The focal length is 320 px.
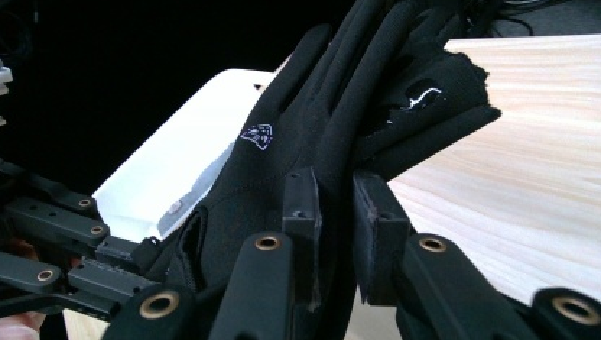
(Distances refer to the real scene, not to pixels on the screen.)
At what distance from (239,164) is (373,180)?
6.0 centimetres

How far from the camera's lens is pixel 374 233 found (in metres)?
0.072

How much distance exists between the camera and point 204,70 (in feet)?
3.512

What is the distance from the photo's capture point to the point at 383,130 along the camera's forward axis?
96 mm

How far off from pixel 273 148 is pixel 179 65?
1.034 meters

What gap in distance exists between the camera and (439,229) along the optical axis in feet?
0.881

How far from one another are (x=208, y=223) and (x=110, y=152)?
105.7 cm

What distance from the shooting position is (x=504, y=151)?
0.285 metres

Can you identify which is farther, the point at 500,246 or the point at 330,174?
the point at 500,246

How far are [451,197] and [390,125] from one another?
0.715 feet

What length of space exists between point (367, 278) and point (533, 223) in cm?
22.8

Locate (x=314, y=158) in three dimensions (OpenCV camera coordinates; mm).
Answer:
(4, -4, 102)

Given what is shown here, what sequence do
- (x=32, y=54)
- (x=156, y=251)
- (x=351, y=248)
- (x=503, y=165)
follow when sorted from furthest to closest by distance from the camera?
(x=32, y=54) > (x=503, y=165) > (x=156, y=251) > (x=351, y=248)

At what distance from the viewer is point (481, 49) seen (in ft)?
1.246

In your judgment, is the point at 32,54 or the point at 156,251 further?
the point at 32,54

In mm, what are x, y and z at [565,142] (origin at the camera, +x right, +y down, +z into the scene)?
(224, -23, 264)

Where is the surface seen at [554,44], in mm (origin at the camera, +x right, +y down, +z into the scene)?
(270, -134, 332)

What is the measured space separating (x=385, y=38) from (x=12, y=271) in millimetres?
175

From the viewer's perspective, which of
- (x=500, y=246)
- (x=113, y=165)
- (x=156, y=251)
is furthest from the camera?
(x=113, y=165)

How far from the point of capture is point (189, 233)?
0.406 feet

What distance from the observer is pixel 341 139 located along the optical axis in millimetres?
96

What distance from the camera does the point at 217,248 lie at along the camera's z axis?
0.109 m
